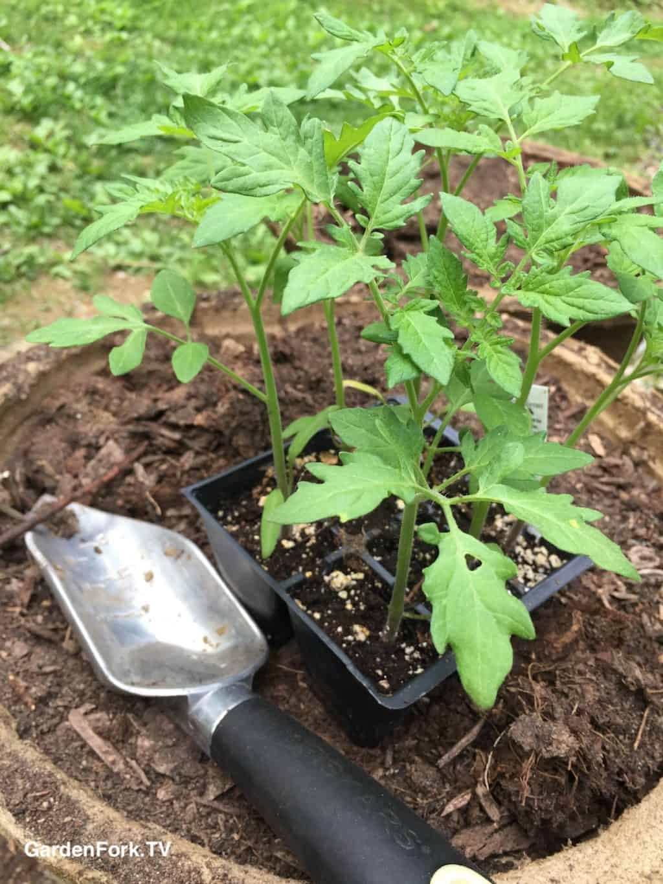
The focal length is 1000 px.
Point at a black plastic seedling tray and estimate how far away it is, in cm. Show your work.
Pixel: (310, 637)
Edge pixels: (183, 492), (434, 687)
Span in pixels = √((434 − 183)² + (687 − 492)²) = 318 px
Real span ≈ 13.8 cm
Depth = focal length × real span / span in pixels = 1000 × 13.8 / 318 = 43.4 cm
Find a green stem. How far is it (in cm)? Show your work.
Pixel: (270, 403)
Edge pixels: (256, 307), (285, 497)
Span in pixels = √((285 − 256)² + (497 − 307)²) = 192 px
Real span ≈ 8.2 cm
Depth = focal length × real span / span in pixels = 1000 × 8.2 / 192 = 42.7 cm
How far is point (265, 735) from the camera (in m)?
0.40
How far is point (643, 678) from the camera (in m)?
0.42
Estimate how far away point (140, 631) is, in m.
0.47
